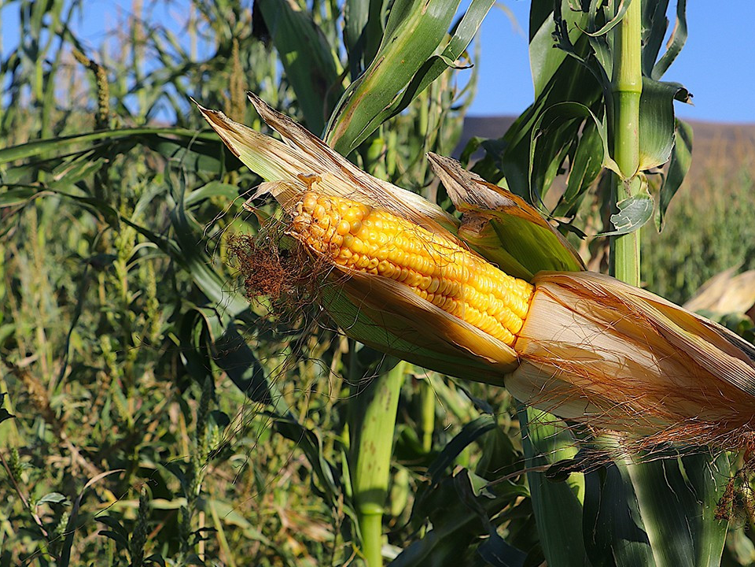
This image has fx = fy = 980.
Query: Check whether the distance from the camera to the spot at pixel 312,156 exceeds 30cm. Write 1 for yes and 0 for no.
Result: 1
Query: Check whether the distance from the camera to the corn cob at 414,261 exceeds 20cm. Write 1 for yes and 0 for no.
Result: 1
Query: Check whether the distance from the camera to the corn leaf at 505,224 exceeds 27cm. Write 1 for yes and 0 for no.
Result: 1
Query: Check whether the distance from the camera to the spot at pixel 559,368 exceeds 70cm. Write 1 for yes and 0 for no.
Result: 0
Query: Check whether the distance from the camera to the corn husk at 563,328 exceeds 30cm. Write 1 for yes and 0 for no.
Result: 1
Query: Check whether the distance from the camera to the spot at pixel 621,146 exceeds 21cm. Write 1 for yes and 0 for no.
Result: 1
